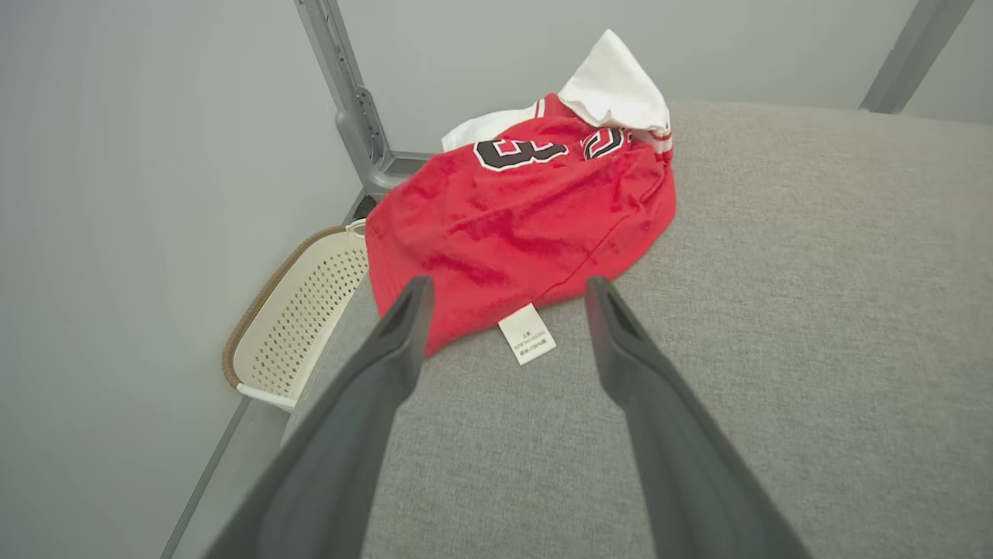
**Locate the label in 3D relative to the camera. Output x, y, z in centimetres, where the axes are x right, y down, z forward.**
(2.1, 4.1, 24.0)

